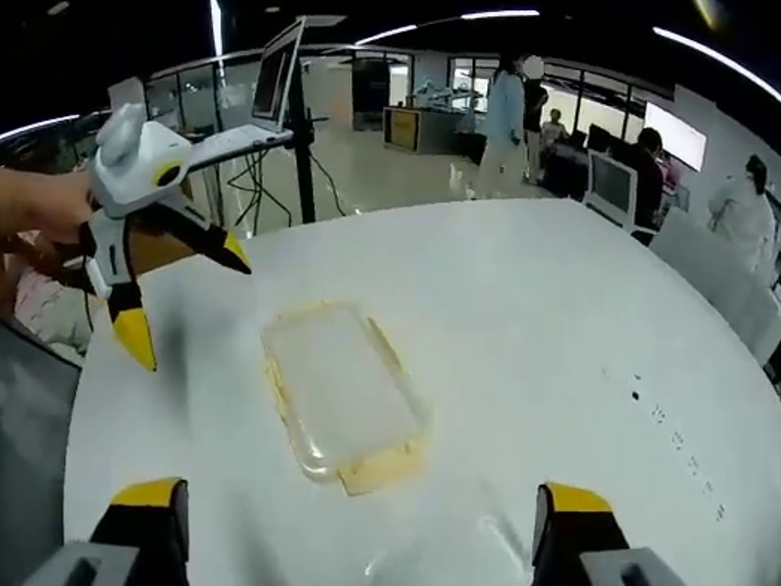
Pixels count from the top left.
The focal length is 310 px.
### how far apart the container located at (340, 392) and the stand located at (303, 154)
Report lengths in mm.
Roughly 655mm.

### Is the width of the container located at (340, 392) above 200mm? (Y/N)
N.

